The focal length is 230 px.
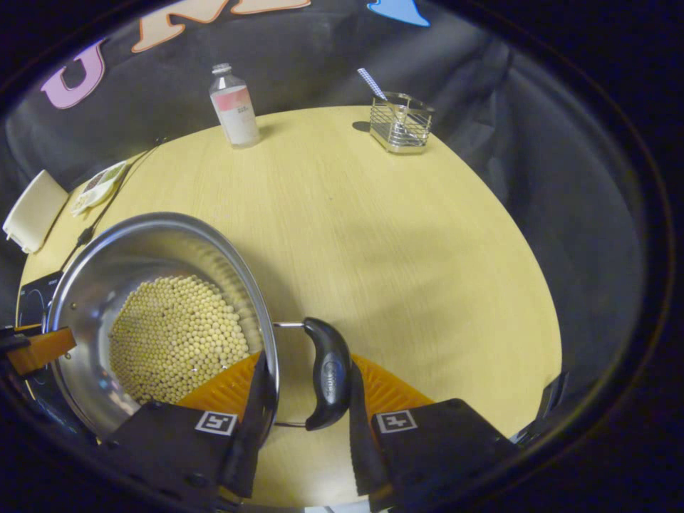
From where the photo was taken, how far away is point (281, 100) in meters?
0.398

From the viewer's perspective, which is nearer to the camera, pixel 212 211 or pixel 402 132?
pixel 212 211

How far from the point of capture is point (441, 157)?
13.41 inches

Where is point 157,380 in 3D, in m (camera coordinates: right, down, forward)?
(-0.169, 0.137, 0.133)

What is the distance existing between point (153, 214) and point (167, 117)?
448 millimetres

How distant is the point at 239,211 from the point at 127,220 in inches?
5.46

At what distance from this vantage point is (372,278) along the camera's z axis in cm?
21.8

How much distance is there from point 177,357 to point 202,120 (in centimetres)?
56.1

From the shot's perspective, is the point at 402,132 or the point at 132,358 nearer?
the point at 132,358

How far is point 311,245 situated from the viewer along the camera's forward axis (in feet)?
0.771

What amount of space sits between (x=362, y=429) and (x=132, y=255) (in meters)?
0.253

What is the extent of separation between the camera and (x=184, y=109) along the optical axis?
1.075 ft

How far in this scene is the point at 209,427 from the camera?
0.047 metres

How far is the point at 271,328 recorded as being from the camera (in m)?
0.121

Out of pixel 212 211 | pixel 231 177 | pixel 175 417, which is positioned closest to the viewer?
pixel 175 417

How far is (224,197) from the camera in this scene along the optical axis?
0.271 meters

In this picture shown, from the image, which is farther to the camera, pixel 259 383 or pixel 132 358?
pixel 132 358

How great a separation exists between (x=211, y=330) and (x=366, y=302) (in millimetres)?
146

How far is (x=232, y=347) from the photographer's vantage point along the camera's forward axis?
0.165 metres

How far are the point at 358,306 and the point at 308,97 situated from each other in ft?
1.709

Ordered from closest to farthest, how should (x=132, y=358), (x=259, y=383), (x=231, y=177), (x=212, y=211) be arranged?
(x=259, y=383), (x=132, y=358), (x=212, y=211), (x=231, y=177)

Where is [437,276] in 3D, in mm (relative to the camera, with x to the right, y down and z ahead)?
(100, 22, 223)

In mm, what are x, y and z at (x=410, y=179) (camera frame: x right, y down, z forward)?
(101, -123, 301)
